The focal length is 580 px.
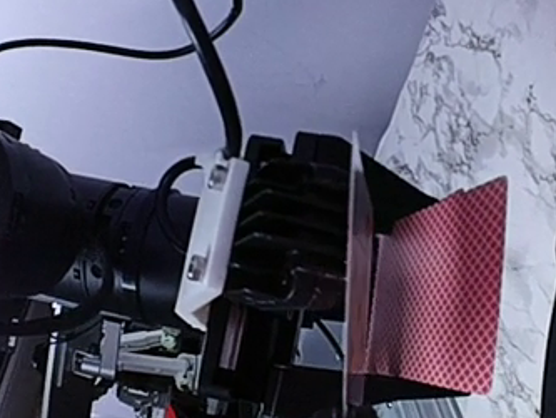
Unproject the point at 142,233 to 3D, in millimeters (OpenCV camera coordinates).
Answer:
(-52, 10, 220)

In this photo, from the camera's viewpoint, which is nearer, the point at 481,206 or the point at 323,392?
the point at 481,206

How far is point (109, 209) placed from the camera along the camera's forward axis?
0.742ft

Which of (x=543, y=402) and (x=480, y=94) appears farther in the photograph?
(x=480, y=94)

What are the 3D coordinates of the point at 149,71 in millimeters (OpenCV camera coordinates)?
(-162, -168, 693)

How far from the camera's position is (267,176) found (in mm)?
146

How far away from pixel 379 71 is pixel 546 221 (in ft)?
1.331

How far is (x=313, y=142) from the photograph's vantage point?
214 mm

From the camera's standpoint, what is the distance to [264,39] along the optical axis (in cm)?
67.5

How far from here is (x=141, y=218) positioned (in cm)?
22.2

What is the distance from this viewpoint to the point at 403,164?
0.609 meters

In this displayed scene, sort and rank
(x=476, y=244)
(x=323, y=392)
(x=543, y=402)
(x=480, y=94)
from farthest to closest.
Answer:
(x=480, y=94) → (x=543, y=402) → (x=323, y=392) → (x=476, y=244)

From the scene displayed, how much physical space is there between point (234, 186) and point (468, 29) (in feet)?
1.431

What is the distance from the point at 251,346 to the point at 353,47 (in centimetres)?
55.0

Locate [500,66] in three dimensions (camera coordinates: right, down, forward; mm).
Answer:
(182, -115, 437)

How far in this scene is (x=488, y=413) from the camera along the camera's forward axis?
37.2cm

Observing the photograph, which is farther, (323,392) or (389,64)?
(389,64)

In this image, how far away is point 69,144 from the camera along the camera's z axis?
2.466 ft

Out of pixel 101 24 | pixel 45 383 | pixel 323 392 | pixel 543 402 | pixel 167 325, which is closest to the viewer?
pixel 323 392

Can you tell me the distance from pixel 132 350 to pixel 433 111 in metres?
1.164

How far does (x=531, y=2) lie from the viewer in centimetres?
40.1

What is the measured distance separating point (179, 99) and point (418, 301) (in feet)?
1.892

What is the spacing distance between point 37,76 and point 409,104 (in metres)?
0.466
